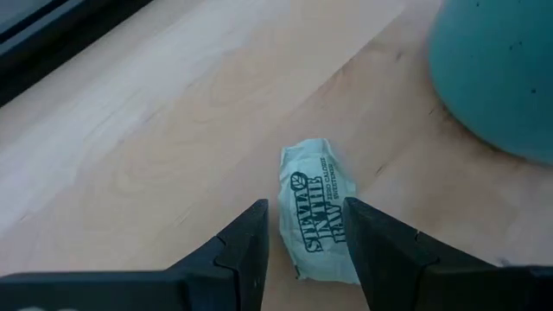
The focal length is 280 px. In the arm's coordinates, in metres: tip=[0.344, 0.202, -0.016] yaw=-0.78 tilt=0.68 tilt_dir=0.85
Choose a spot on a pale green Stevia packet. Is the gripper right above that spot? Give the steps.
Pale green Stevia packet: pixel (315, 185)
Going straight down, the gripper lands at: (304, 207)
Error right in the picture ≈ 0.004 m
Error up in the picture ≈ 0.006 m
Picture right, in the arm's axes = (cos(yaw), sin(yaw)) = (cos(-0.78), sin(-0.78)) = (0.711, -0.703)
Picture up, in the arm's axes = (-sin(yaw), cos(yaw)) = (0.703, 0.711)
Move = error right × picture right + error up × picture up = 0.004 × (0.711, -0.703) + 0.006 × (0.703, 0.711) = (0.007, 0.001) m
Goal = tip + move = (0.344, 0.202) + (0.007, 0.001) = (0.351, 0.203) m
Length of the move = √(0.007² + 0.001²) = 0.007 m
Lined up (within 0.02 m)? 0.007 < 0.02, so yes
